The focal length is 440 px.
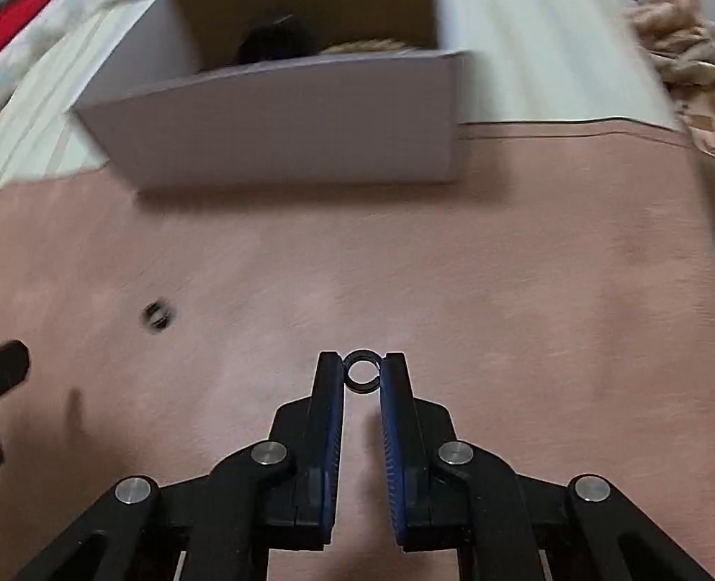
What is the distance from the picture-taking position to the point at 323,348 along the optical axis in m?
0.172

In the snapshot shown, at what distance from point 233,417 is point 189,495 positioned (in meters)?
0.099

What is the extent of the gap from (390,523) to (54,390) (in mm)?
170

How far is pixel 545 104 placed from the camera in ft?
0.700

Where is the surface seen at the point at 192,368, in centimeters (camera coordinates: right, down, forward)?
(-6.9, 3.4, 17.7)

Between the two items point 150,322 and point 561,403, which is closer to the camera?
point 561,403

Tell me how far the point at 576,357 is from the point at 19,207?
1.165 feet

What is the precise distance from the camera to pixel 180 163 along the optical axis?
0.669ft

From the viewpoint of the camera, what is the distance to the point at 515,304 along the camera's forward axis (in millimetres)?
168

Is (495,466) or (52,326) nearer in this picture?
(495,466)

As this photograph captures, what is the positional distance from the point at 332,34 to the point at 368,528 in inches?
10.56

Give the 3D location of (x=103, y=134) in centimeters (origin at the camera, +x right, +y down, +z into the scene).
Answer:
(-12.8, -7.5, 18.5)

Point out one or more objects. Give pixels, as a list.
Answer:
- ring (362, 373)

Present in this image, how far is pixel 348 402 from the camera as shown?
16.1cm

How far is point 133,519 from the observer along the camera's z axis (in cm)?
5.7

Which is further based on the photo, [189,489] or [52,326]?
[52,326]

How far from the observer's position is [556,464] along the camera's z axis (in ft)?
0.453

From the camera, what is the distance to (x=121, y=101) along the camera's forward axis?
0.538 ft
